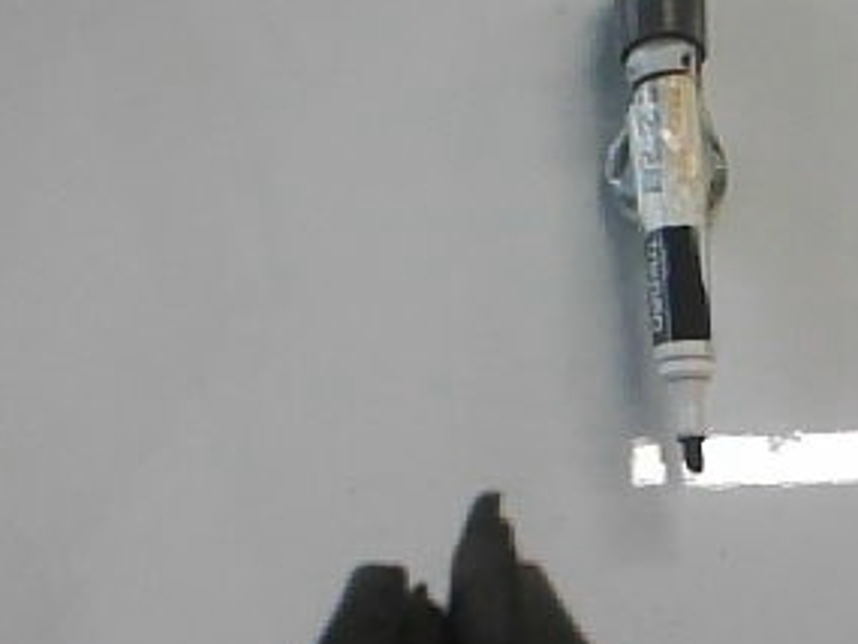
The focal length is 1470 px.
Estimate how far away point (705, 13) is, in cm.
36.7
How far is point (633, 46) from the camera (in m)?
0.363
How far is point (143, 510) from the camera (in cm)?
37.2
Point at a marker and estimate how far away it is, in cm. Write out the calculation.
Position in the image: (663, 161)
Edges: (618, 198), (721, 198)
Apparent size = 721 − 618 = 103 px
Physical size ≈ 2.6 cm
Distance = focal length × physical size / apparent size = 1470 × 2.6 / 103 = 37.1 cm
